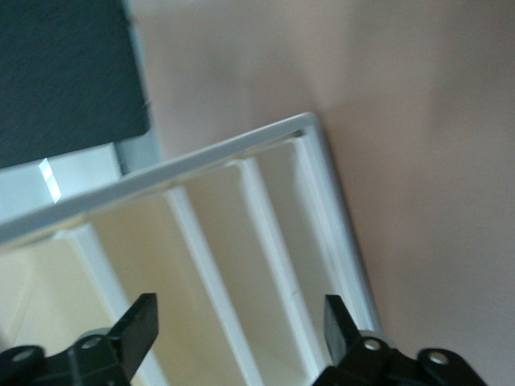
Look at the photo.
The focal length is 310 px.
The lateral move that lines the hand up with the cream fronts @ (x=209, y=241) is 3.0 cm left.
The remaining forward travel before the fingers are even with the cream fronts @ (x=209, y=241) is 8.6 cm.
